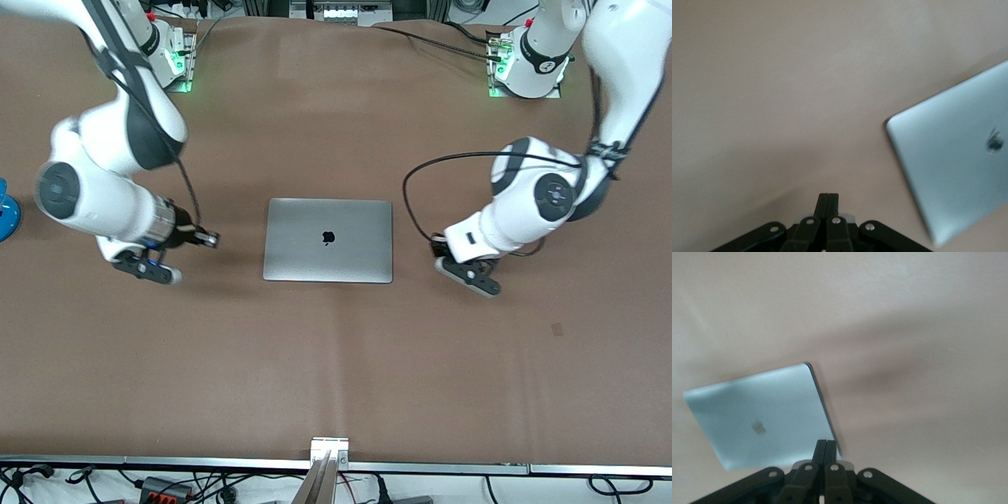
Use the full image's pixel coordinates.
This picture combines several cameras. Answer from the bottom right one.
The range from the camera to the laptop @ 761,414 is 16 in.
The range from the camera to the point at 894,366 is 13 in.
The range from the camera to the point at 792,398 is 15 in.
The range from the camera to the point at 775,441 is 17 in.
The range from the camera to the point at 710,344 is 15 in.
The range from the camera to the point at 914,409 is 14 in.
